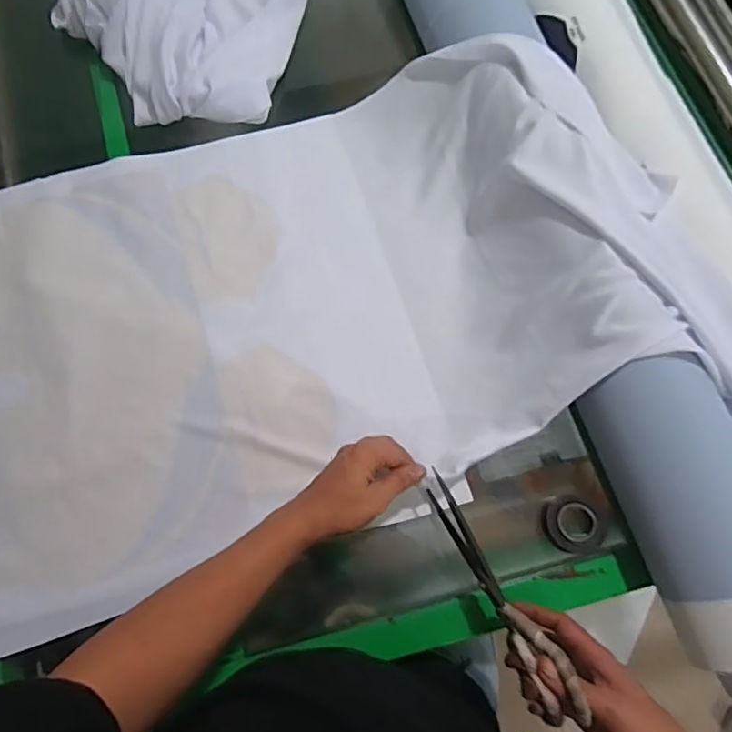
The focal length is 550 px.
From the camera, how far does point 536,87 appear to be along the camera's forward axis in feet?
2.088

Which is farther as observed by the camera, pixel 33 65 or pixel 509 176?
pixel 33 65

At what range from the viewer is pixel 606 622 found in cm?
136.7

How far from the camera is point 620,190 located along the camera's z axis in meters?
0.620

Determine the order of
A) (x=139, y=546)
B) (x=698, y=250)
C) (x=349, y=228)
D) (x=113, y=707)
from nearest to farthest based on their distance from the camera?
(x=113, y=707)
(x=139, y=546)
(x=698, y=250)
(x=349, y=228)

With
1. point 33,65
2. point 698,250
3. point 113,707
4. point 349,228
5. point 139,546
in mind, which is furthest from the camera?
point 33,65

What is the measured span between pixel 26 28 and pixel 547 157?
3.366ft

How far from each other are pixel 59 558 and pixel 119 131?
54.3 cm

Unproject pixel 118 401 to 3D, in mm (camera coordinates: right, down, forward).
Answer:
(-291, 42, 601)

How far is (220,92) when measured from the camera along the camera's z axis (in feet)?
2.204

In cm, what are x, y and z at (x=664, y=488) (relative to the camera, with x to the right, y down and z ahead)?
(27.3, 11.8, 56.6)

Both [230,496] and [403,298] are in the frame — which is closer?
[230,496]

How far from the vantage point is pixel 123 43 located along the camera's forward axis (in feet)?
2.254

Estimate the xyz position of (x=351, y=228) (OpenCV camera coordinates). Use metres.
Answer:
(-0.025, -0.169, 0.692)

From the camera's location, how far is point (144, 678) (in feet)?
1.136

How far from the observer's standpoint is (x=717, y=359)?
57.5 cm

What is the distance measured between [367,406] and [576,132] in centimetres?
36.0

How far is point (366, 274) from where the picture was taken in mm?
683

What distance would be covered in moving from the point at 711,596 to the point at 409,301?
406 millimetres

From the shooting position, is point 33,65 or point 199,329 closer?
point 199,329

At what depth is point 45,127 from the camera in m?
0.964

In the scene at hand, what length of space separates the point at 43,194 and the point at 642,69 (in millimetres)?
731

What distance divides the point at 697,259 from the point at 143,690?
0.631 m
